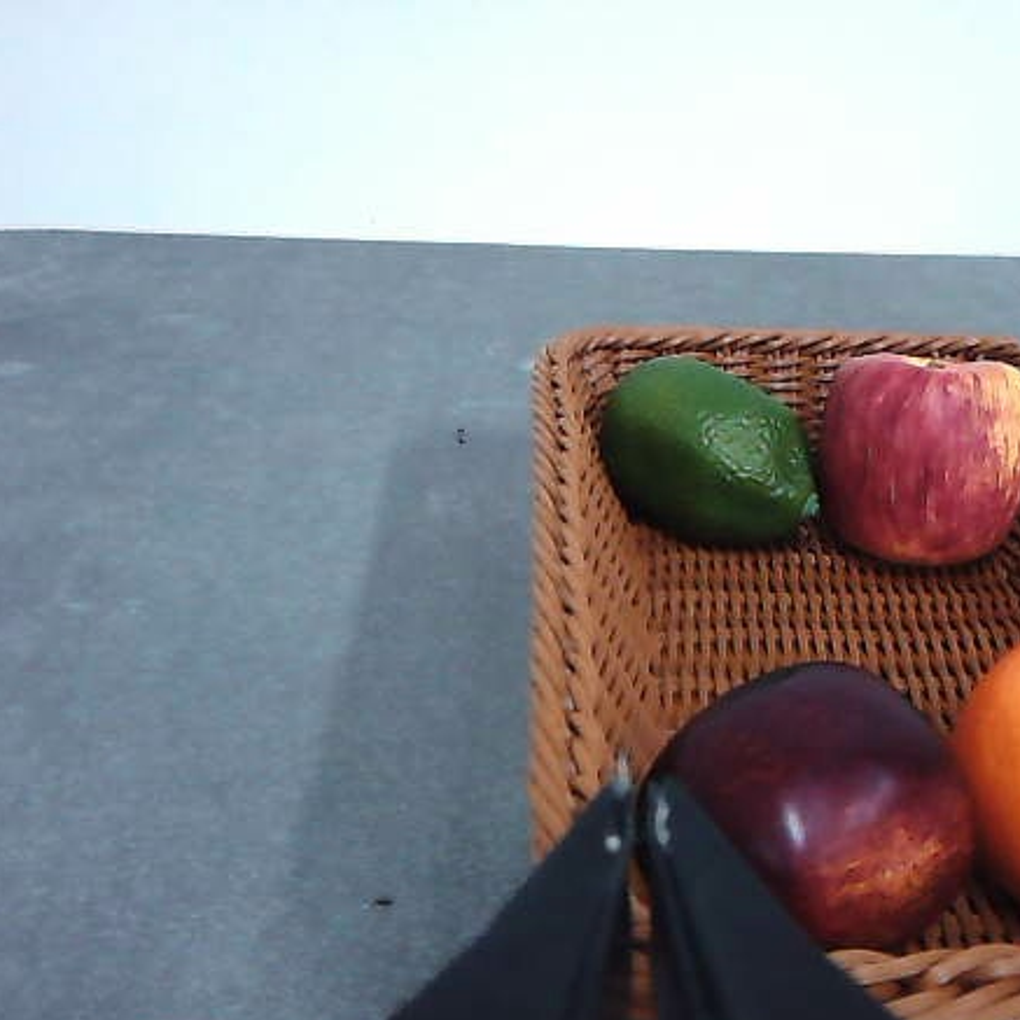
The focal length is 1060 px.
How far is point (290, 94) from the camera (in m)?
0.639
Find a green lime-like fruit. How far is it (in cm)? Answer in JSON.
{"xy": [708, 451], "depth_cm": 35.0}
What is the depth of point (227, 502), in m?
0.409
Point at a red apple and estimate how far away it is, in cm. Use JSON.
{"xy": [925, 456], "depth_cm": 33.3}
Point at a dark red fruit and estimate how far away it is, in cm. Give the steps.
Pixel: (820, 797)
Edge pixels: (738, 688), (945, 907)
Size in the image = √((945 - 738)² + (907 - 688)²) = 301 px
Real size ≈ 5.8 cm
Depth = focal length · real size / size in the image = 1060 · 5.8 / 301 = 20.4 cm
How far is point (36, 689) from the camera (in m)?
0.313
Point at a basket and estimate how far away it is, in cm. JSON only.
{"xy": [570, 587], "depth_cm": 25.4}
